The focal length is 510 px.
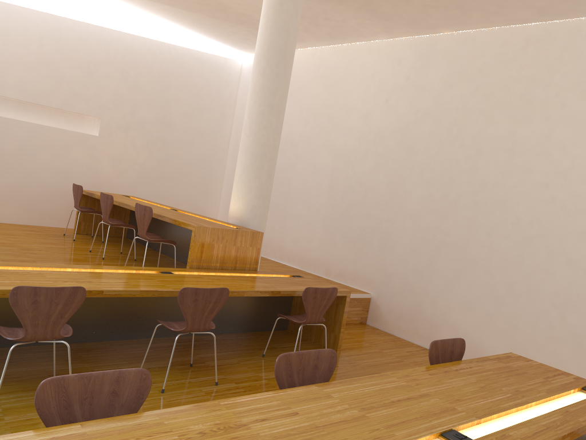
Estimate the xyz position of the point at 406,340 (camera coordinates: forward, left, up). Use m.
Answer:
(5.71, -1.27, -1.35)

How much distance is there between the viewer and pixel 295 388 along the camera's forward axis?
2.12 m

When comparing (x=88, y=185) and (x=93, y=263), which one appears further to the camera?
(x=88, y=185)

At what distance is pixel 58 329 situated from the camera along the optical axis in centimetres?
282

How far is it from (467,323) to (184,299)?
316 cm

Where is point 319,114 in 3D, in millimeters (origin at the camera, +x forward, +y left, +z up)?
(7155, -367, 1481)

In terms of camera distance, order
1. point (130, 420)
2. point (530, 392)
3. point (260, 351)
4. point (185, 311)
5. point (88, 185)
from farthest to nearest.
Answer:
point (88, 185) → point (260, 351) → point (185, 311) → point (530, 392) → point (130, 420)

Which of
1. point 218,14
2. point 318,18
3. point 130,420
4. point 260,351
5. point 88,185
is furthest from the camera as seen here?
point 88,185

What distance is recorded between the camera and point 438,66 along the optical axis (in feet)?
18.8

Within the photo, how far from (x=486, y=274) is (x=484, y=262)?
0.12m

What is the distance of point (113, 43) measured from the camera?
7330mm

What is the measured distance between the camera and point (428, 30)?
572cm

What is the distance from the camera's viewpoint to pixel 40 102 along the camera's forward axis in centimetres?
683

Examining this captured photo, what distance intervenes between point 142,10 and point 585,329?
6.69 metres

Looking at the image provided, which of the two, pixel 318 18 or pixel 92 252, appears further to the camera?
pixel 318 18

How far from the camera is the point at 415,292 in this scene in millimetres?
5677

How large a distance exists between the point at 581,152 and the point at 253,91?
319cm

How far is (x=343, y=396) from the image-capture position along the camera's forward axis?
2.13 meters

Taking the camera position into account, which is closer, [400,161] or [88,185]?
[400,161]

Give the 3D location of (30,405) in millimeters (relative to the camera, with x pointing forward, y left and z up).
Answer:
(2820, 1461, -1032)

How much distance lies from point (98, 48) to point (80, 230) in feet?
8.49

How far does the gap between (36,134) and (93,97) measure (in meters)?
0.94

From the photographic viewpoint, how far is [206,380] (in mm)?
3594
